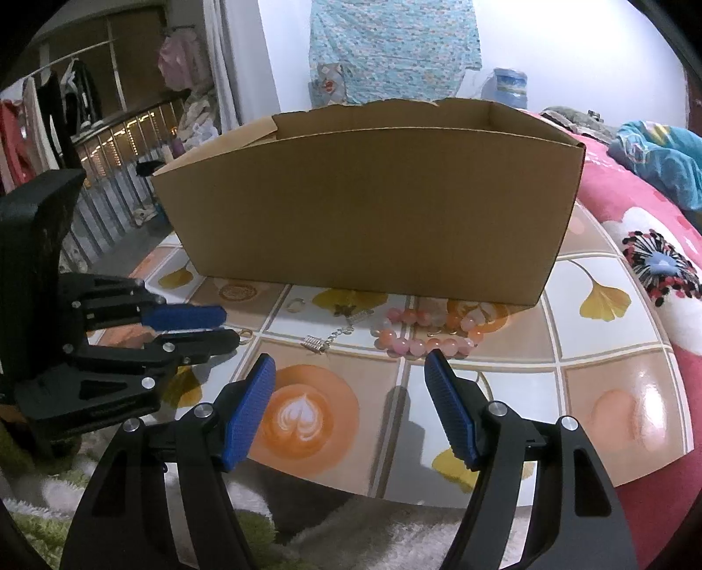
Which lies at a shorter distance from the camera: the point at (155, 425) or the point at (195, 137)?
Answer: the point at (155, 425)
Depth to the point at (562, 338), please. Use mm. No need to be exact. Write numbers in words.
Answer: one hundred thirty-one millimetres
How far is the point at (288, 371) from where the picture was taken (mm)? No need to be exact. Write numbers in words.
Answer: one hundred fifty-seven millimetres
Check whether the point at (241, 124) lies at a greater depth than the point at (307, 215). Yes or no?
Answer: yes
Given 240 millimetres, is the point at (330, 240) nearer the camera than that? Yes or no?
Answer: yes
